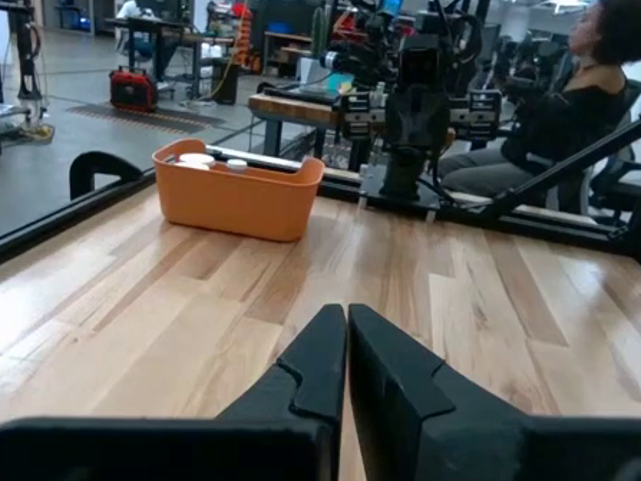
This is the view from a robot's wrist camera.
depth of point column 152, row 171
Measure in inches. Point column 152, row 171 lies at roughly 26.8 in from the camera.
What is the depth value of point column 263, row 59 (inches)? Point column 263, row 59 is at a depth of 216.9 in.
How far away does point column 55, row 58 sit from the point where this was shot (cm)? Point column 55, row 58 lies at roughly 515.2 cm from the camera.
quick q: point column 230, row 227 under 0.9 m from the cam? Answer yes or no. yes
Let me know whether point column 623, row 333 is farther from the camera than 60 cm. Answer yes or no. no
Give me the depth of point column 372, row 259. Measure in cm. Point column 372, row 259 has a depth from the camera of 55.5 cm.
